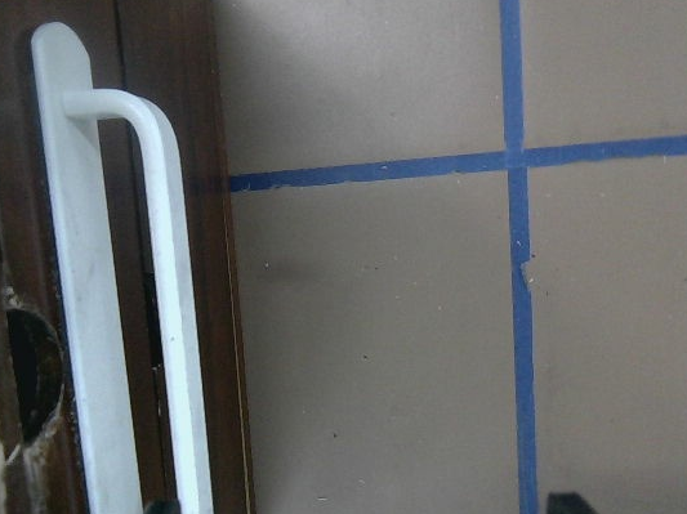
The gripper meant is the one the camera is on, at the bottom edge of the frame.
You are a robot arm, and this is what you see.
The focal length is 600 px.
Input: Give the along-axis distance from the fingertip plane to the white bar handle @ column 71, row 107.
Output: 2.9 centimetres
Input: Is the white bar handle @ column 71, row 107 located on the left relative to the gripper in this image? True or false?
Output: true
